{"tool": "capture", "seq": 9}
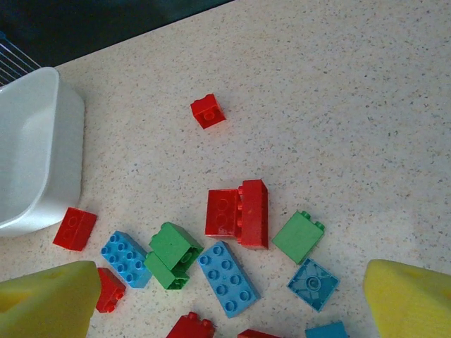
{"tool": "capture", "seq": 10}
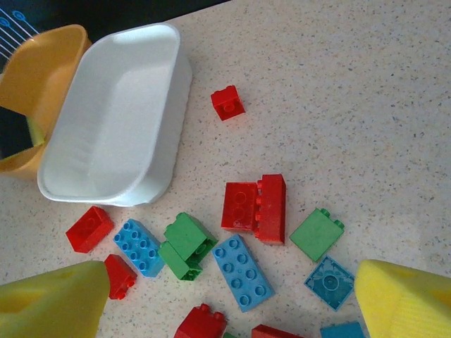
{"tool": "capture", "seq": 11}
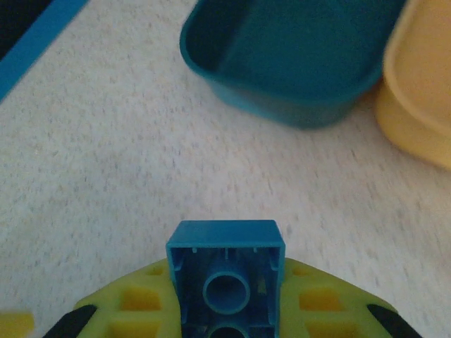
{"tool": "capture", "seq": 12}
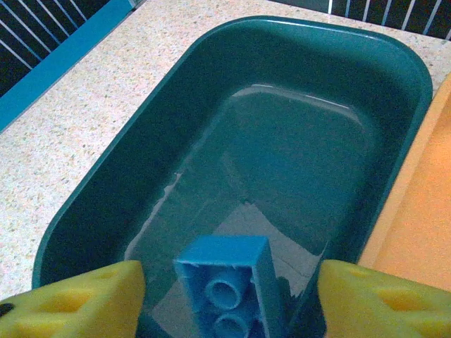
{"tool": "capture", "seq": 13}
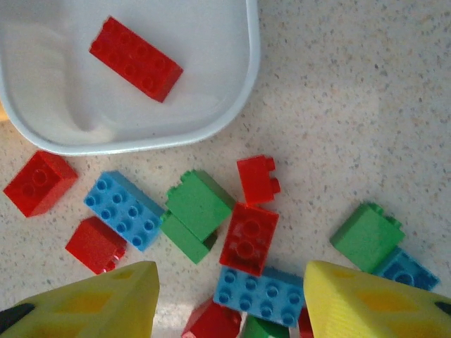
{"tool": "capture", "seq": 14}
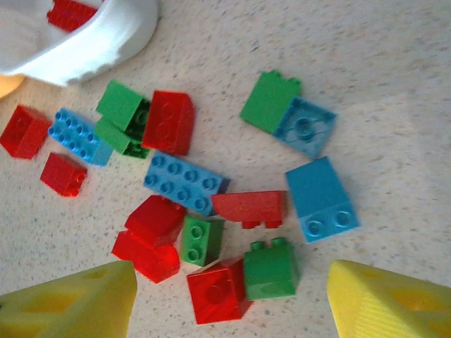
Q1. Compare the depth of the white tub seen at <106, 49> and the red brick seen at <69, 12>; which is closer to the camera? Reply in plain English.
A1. Checking the white tub seen at <106, 49> against the red brick seen at <69, 12>, the one with less depth is the white tub.

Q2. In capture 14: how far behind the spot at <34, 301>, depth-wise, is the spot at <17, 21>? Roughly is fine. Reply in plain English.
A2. With the spot at <34, 301> set to zero depth, the spot at <17, 21> sits at 211 mm.

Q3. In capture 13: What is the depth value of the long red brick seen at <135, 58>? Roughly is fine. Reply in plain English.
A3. Measured from the camera, the long red brick seen at <135, 58> is 201 mm away.

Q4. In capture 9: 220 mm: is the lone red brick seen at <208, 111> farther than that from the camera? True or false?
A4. true

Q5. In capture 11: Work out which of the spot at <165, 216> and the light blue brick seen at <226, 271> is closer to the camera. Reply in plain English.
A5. The spot at <165, 216> and the light blue brick seen at <226, 271> differ in depth, and the closer of them is the light blue brick seen at <226, 271>.

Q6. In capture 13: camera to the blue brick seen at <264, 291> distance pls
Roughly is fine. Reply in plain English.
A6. The range from the camera to the blue brick seen at <264, 291> is 200 mm.

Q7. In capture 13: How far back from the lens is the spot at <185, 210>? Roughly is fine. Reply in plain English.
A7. The image puts the spot at <185, 210> at a depth of 193 mm.

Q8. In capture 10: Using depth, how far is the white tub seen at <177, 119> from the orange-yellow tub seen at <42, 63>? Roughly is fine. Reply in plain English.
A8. The distance separating the white tub seen at <177, 119> and the orange-yellow tub seen at <42, 63> is roughly 312 mm.

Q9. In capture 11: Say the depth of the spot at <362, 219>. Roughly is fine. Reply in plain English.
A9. The camera is separated from the spot at <362, 219> by 216 mm.

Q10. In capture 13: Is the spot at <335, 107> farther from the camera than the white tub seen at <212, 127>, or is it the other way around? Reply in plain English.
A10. Between the spot at <335, 107> and the white tub seen at <212, 127>, the one lying at greater depth is the spot at <335, 107>.

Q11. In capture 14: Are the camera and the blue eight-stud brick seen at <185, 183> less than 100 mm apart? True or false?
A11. false

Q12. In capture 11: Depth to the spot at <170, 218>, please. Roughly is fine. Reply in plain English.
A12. From the lens, the spot at <170, 218> is about 254 mm away.

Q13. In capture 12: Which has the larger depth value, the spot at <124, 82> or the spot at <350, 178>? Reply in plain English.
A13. Of the pair the spot at <124, 82> and the spot at <350, 178>, the one farther out is the spot at <124, 82>.

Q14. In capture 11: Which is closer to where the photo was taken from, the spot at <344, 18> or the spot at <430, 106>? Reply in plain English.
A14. Of the spot at <344, 18> and the spot at <430, 106>, the camera is closer to the spot at <430, 106>.

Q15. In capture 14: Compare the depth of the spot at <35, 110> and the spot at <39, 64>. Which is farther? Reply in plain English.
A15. Between the spot at <35, 110> and the spot at <39, 64>, the object deeper in the scene is the spot at <35, 110>.

